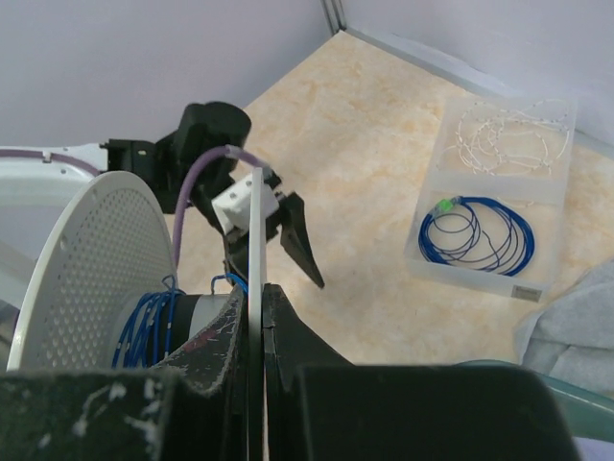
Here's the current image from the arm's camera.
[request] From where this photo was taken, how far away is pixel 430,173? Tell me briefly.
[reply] Looks like 62.9 centimetres.
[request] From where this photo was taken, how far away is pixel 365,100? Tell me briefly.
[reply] Estimated at 80.6 centimetres.
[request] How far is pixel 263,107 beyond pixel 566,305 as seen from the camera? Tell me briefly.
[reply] Close to 39.2 centimetres.
